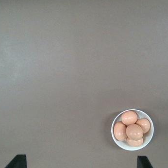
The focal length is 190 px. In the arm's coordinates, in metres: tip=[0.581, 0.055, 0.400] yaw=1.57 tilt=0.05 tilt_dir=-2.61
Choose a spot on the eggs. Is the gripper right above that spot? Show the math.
Eggs: at (135, 131)
Spot straight below the gripper: (94, 101)
Gap right in the image ≈ 0.109 m
Gap up in the image ≈ -0.072 m
Image right, in the arm's axes = (cos(yaw), sin(yaw)) = (cos(1.57), sin(1.57)) = (0.001, 1.000)
Image up, in the arm's axes = (-sin(yaw), cos(yaw)) = (-1.000, 0.001)
Move = gap right × image right + gap up × image up = 0.109 × (0.001, 1.000) + (-0.072) × (-1.000, 0.001) = (0.072, 0.109) m
New position = tip + move = (0.581, 0.055) + (0.072, 0.109) = (0.653, 0.164) m
Length of the move = √(0.072² + 0.109²) = 0.131 m
Lined up (within 0.02 m)? 0.131 ≥ 0.02, so no
